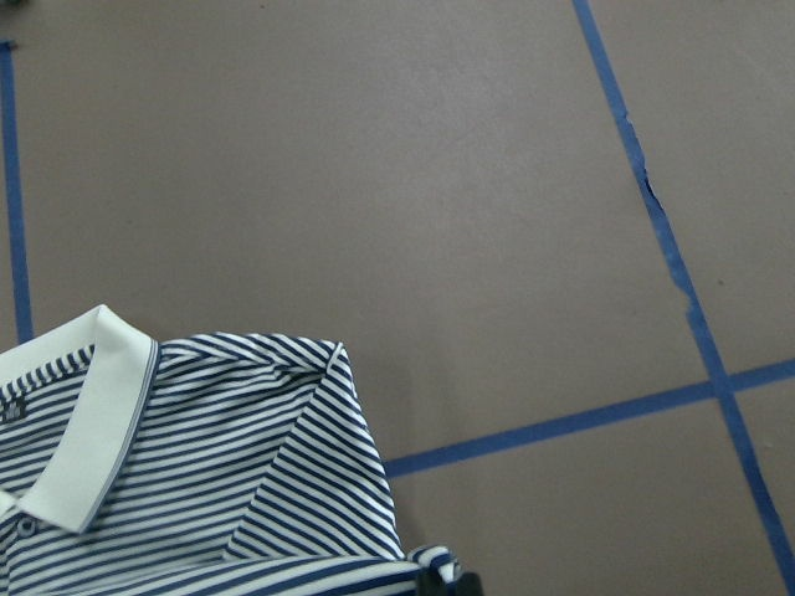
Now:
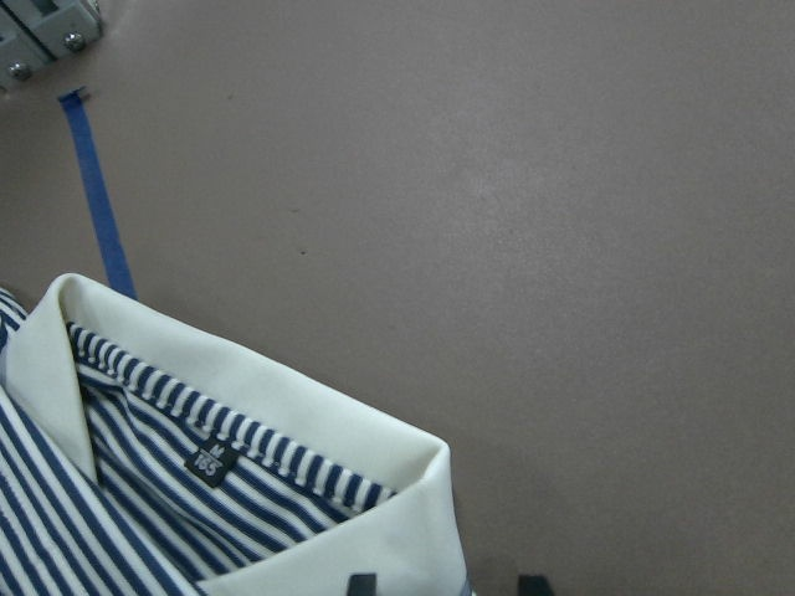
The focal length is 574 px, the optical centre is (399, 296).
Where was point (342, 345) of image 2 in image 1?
[136, 286]
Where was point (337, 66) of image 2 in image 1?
[191, 89]
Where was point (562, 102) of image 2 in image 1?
[311, 172]
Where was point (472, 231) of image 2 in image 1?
[230, 240]
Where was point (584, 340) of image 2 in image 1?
[260, 322]
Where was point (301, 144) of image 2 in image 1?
[151, 143]
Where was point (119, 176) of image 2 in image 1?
[27, 123]
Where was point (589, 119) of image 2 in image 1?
[321, 190]
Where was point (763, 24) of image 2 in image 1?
[441, 161]
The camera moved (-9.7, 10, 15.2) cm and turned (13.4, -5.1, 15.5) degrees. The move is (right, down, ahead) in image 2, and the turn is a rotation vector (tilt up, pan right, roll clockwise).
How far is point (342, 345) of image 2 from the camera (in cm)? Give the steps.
In image 1: (136, 286)
Lens distortion: small
Corrected for the turn = (136, 286) rotated by (-13.4, 5.1, -15.5) degrees = (212, 484)
Disparity in y = 484 - 345 = 139 px
Pixels from centre = 484 - 296 = 188 px
Depth = (focal length · move down - pixels from centre · move ahead) / disparity = (574 · 10 - 188 · 15.2) / 139 = (5740 - 2857.6) / 139 = 2882.4 / 139 = 20.7 cm
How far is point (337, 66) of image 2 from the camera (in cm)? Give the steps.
In image 1: (191, 89)
Lens distortion: small
Corrected for the turn = (191, 89) rotated by (-13.4, 5.1, -15.5) degrees = (228, 284)
Disparity in y = 284 - 66 = 218 px
Pixels from centre = 284 - 296 = -12 px
Depth = (focal length · move down - pixels from centre · move ahead) / disparity = (574 · 10 - (-12) · 15.2) / 218 = (5740 - (-182.4)) / 218 = 5922.4 / 218 = 27.2 cm
